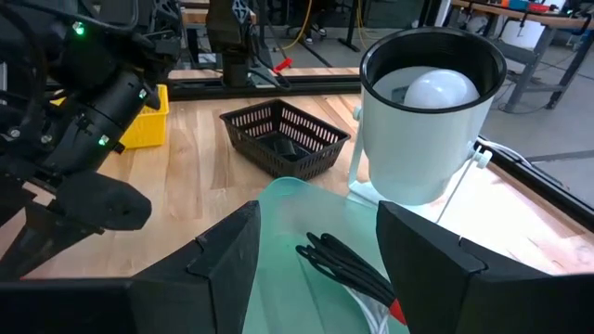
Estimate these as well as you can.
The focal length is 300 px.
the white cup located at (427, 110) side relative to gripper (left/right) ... right
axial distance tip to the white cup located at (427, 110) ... 11.7 centimeters
